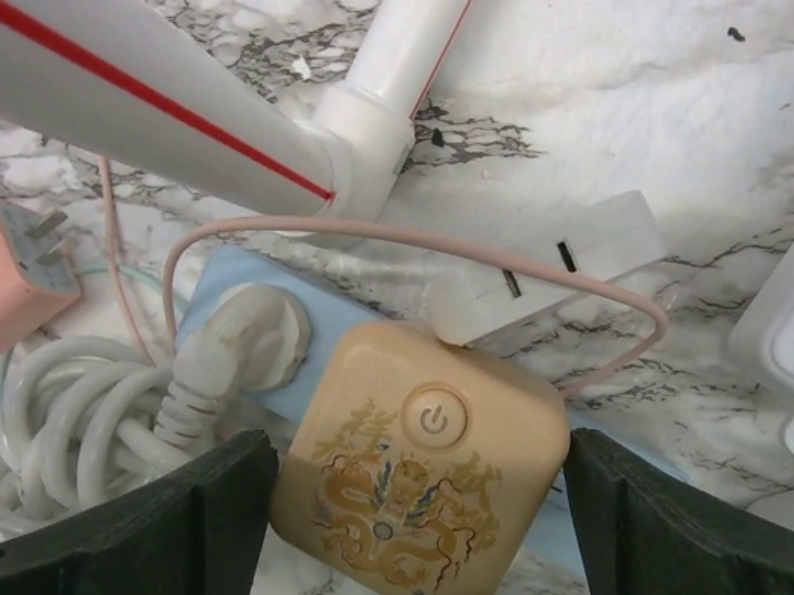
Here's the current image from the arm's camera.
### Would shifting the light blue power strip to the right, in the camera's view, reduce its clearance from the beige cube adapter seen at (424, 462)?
yes

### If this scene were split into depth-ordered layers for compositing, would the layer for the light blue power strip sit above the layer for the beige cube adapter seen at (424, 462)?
no

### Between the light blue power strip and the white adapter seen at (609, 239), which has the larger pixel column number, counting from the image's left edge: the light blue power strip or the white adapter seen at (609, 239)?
the white adapter

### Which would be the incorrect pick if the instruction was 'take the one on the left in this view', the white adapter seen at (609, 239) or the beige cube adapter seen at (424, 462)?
the white adapter

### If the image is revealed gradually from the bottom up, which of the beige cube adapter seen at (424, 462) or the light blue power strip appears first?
the beige cube adapter

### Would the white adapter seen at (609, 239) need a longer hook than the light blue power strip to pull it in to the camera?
no

